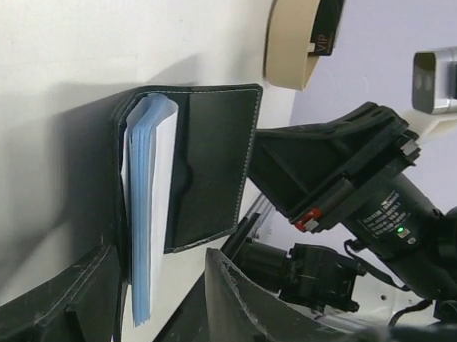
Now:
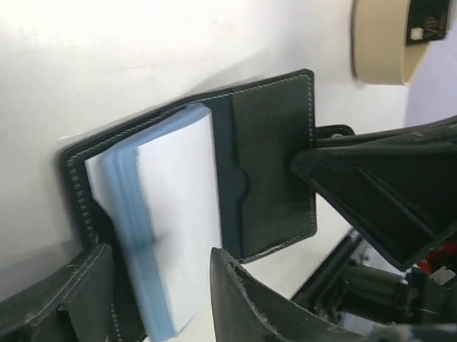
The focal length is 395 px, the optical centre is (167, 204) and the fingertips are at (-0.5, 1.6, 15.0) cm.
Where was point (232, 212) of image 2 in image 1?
[173, 204]
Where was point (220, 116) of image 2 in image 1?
[180, 113]
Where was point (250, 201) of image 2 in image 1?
[190, 196]
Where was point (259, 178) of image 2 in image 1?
[201, 176]
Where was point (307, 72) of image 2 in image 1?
[257, 87]
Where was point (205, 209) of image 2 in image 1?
[165, 201]
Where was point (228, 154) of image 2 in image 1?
[179, 149]
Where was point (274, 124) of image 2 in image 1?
[223, 128]
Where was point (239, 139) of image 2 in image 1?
[190, 137]
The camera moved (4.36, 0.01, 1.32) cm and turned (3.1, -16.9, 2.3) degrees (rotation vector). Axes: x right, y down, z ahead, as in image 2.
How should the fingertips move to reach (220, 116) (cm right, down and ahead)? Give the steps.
Same point in image 1: (180, 113)
Lens distortion: small
With the camera's turn undone = (180, 113) rotated by (-3.1, 16.9, -2.3) degrees = (297, 128)
Disparity in x = 297 - 220 = 77 px
Pixels from centre = 297 - 167 = 130 px
Depth = (focal length · move right - pixels from centre · move ahead) / disparity = (395 · 4.36 - 130 · 1.32) / 77 = (1722.2 - 171.6) / 77 = 1550.6 / 77 = 20.1 cm
Right of the camera = (x - centre x) · depth / focal length = (220 - 167) · 20.1 / 395 = 2.7 cm
Down from the camera = (y - centre y) · depth / focal length = (116 - 204) · 20.1 / 395 = -4.5 cm
Offset = (right, down, depth) - fingertips = (2.7, -4.5, 20.1) - (-0.5, 1.6, 15.0) = (3.2, -6.1, 5.1) cm
Would closing now pinch that exact spot? no
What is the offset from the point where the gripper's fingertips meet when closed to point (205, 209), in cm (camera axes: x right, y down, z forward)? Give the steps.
Same point in image 1: (165, 201)
Lens distortion: small
With the camera's turn undone = (165, 201) rotated by (-3.1, 16.9, -2.3) degrees = (285, 221)
Disparity in x = 285 - 205 = 80 px
Pixels from centre = 285 - 167 = 118 px
Depth = (focal length · move right - pixels from centre · move ahead) / disparity = (395 · 4.36 - 118 · 1.32) / 80 = (1722.2 - 155.76) / 80 = 1566.44 / 80 = 19.6 cm
Right of the camera = (x - centre x) · depth / focal length = (205 - 167) · 19.6 / 395 = 1.9 cm
Down from the camera = (y - centre y) · depth / focal length = (209 - 204) · 19.6 / 395 = 0.2 cm
Offset = (right, down, depth) - fingertips = (1.9, 0.2, 19.6) - (-0.5, 1.6, 15.0) = (2.4, -1.4, 4.6) cm
Would closing now pinch that exact spot? no
